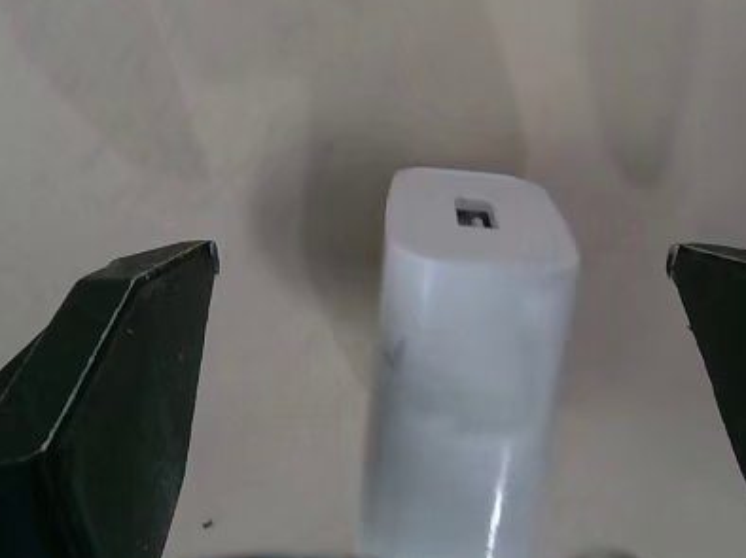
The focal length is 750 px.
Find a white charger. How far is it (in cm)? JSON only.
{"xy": [479, 269], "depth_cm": 8.2}
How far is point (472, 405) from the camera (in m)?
0.084
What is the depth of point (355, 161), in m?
0.119
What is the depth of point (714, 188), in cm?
11.8
